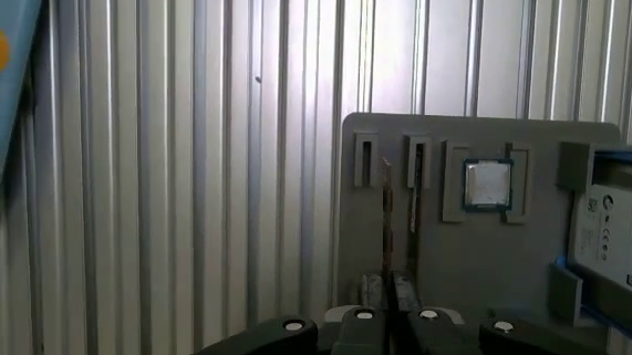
Operator: Width across the square silver processor chip at (x=488, y=178), please. Use meters. Tell me briefly.
Robot: About 0.032 meters, judging by the image.
Operator: What distance separates the square silver processor chip at (x=488, y=178) from the camera? Use meters. Answer in a sentence.
Robot: It's 0.306 meters away.
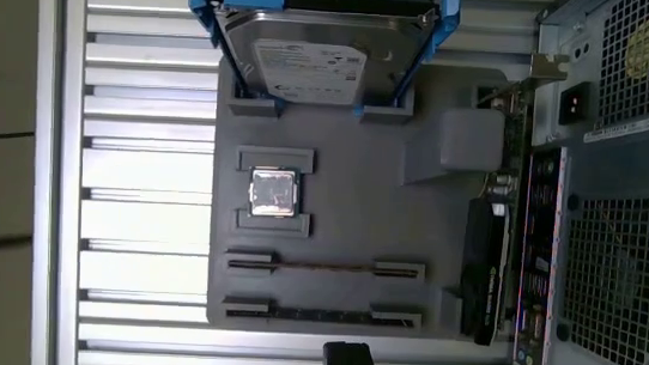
Operator: Width across the processor chip at (x=273, y=188), please. Use meters. Tell me briefly.
Robot: About 0.034 meters, judging by the image.
Operator: What distance separates the processor chip at (x=273, y=188) from the camera? Use meters. Answer in a sentence.
Robot: It's 0.342 meters away.
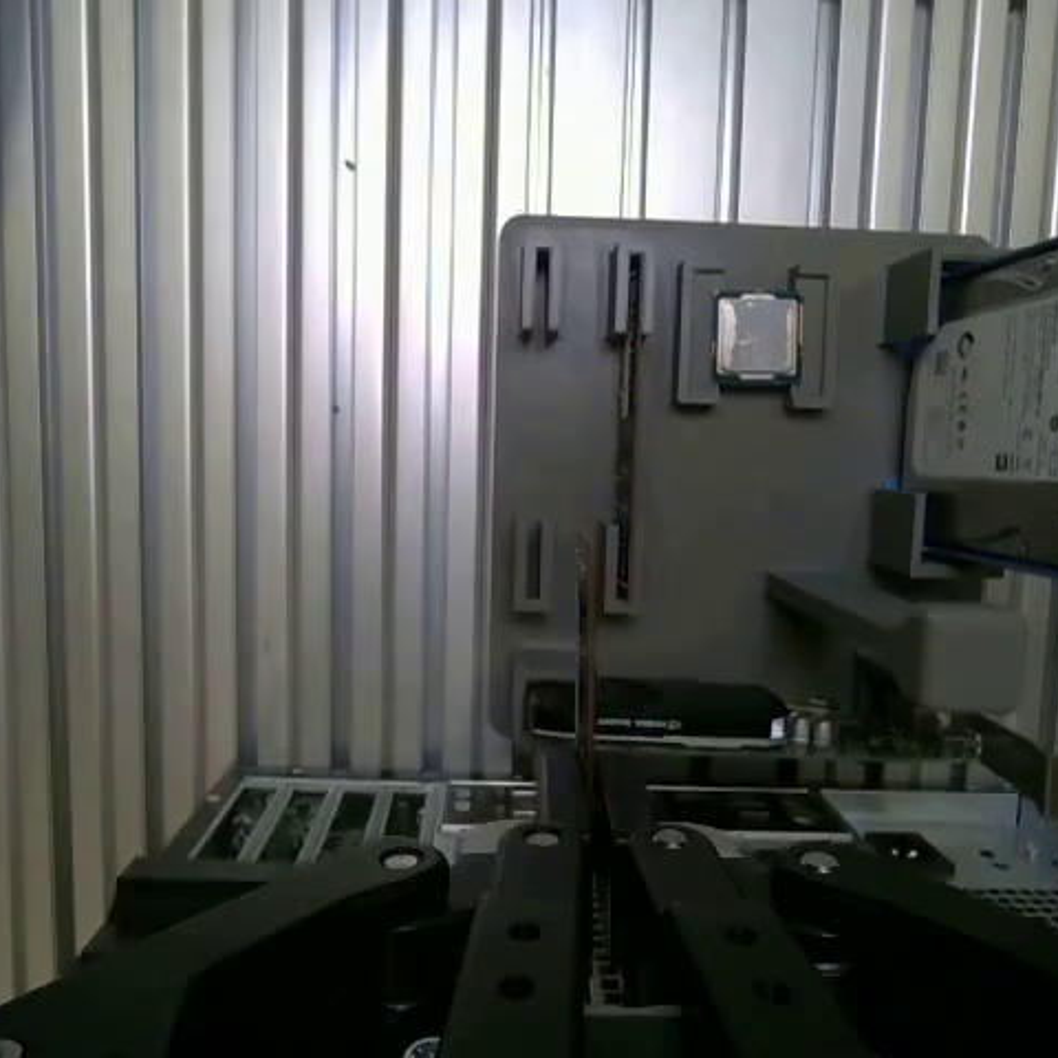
Operator: What distance separates the square silver processor chip at (x=759, y=325) from the camera? Use meters. Answer in a sentence.
Robot: It's 0.343 meters away.
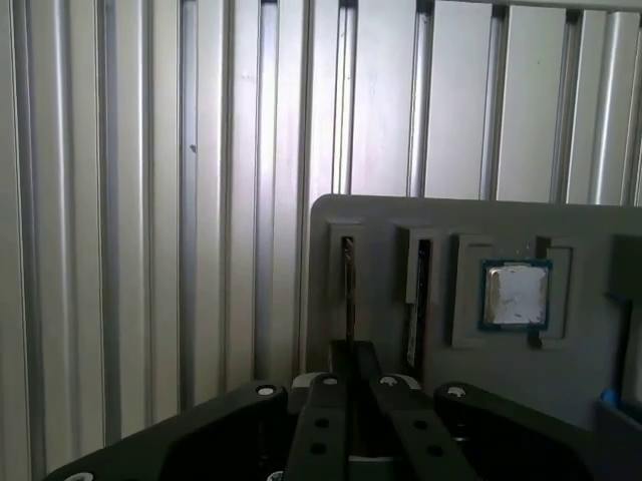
Operator: What distance separates the square silver processor chip at (x=516, y=296) from the camera? Use meters. Answer in a sentence.
Robot: It's 0.195 meters away.
